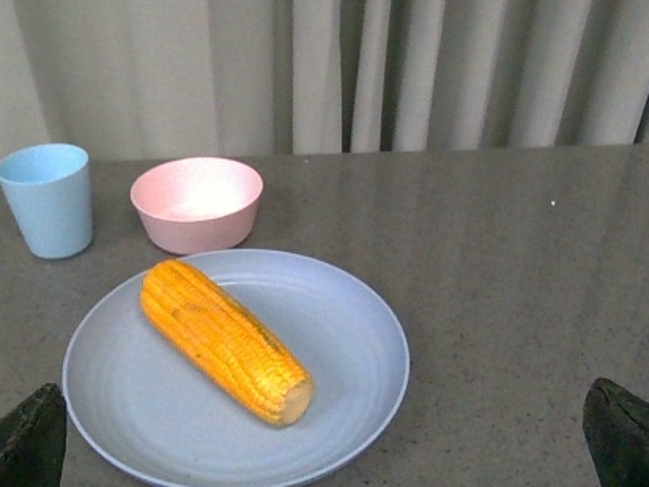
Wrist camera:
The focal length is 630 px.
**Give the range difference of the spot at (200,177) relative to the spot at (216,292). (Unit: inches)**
7.7 inches

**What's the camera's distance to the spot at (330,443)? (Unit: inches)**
14.7 inches

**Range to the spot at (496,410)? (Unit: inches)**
16.2 inches

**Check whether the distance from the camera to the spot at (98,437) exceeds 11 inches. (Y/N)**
Y

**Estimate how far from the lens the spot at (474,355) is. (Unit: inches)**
18.1 inches

